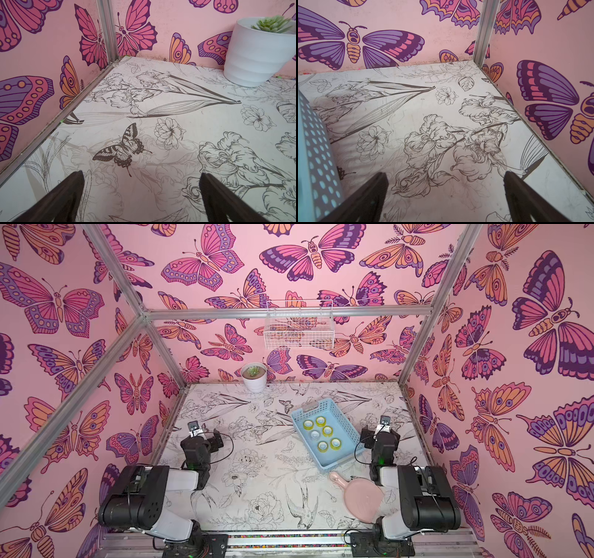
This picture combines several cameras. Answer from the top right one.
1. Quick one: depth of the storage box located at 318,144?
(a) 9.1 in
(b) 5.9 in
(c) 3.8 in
(b) 5.9 in
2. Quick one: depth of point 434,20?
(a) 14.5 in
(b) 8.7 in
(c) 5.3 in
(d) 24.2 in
(a) 14.5 in
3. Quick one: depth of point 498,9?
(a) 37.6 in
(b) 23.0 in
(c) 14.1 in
(c) 14.1 in
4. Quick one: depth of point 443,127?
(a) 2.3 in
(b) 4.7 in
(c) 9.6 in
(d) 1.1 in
(c) 9.6 in
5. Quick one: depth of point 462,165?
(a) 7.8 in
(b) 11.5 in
(a) 7.8 in
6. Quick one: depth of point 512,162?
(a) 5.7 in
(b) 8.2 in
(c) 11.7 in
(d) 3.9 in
(b) 8.2 in
